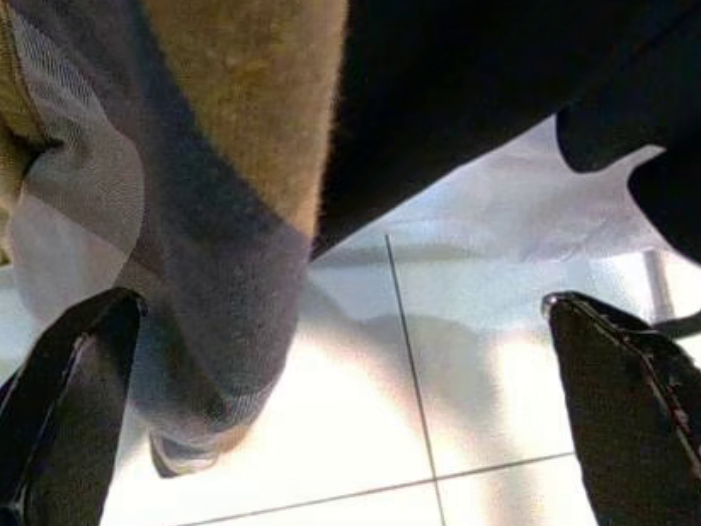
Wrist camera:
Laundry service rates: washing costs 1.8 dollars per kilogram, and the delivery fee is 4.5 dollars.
**Does the spot at pixel (36, 137) fall at a range of less than 80 millimetres from the camera?**
no

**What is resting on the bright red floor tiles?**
The floor tiles are white, not red.

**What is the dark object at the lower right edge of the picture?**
It appears to be one of the gripper's fingers.

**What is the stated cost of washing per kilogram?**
The stated cost of washing is 1.8 dollars per kilogram.

**Say the depth of the white tiled floor at (337, 440).**
approx. 691 millimetres

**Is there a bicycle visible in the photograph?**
No, there is no bicycle visible in the photograph.

**How far from the camera would you say the spot at pixel (227, 489) is?**
approx. 643 millimetres

